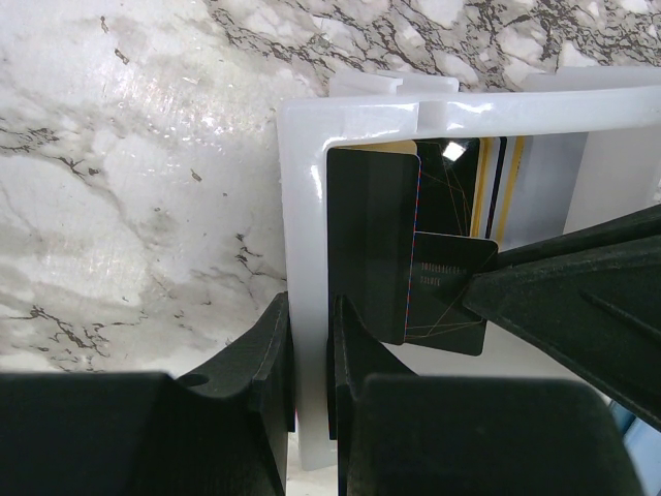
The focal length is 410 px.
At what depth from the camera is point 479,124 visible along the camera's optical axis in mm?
100

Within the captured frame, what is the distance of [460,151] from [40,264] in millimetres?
186

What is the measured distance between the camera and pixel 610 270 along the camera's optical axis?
118mm

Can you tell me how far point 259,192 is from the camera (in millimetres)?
186

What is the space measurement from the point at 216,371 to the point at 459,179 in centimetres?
14.1

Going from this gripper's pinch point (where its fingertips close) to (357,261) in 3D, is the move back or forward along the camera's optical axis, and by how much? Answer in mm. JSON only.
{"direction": "forward", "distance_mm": 34}

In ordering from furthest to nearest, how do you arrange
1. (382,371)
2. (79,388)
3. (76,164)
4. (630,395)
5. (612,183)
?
(612,183) > (76,164) > (630,395) > (382,371) > (79,388)

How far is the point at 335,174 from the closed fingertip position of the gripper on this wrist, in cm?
5.0

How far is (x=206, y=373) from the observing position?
7.7 cm

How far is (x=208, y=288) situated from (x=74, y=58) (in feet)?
0.353

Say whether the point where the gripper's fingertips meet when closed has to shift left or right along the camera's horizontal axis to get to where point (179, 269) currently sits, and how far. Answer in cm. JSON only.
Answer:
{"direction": "left", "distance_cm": 6.4}

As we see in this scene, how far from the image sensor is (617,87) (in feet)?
0.456

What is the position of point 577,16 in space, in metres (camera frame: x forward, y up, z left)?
(0.207, 0.123, -0.126)

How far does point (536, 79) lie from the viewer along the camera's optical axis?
0.665 feet

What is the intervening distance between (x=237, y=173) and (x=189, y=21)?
0.209 feet

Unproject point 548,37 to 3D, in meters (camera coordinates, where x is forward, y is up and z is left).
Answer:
(0.206, 0.111, -0.111)

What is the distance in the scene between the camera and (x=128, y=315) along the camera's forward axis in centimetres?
18.3

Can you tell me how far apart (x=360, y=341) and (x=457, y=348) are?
120mm

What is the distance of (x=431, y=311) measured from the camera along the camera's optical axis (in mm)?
198

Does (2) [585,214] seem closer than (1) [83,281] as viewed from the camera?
No

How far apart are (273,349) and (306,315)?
23 mm

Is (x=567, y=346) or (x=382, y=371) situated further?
(x=567, y=346)

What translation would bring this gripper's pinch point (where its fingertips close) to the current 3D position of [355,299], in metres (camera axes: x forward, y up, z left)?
(0.041, -0.003, -0.017)

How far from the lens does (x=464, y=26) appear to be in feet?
0.636

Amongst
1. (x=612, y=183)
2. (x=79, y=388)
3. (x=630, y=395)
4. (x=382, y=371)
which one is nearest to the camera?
(x=79, y=388)

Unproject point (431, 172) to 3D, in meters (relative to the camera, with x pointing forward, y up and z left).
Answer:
(0.174, 0.035, -0.042)

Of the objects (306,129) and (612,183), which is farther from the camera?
(612,183)
